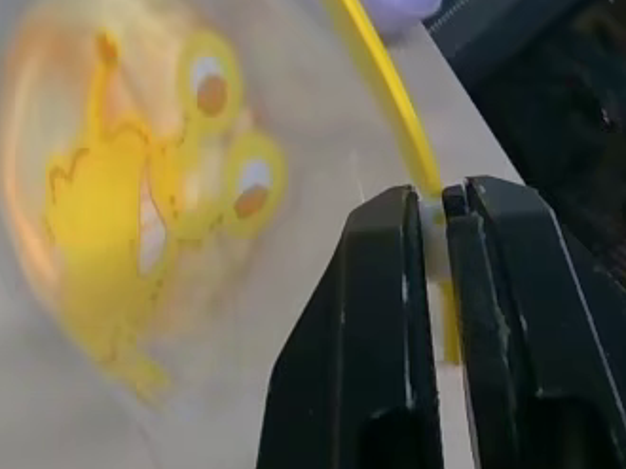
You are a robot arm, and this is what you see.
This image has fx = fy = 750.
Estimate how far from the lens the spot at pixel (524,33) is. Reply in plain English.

It's 83 centimetres away.

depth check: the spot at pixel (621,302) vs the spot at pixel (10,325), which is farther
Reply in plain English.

The spot at pixel (10,325) is deeper.

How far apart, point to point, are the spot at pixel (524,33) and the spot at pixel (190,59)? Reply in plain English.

Around 73 centimetres, point to point.

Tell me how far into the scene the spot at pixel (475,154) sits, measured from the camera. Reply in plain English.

63 centimetres, roughly.

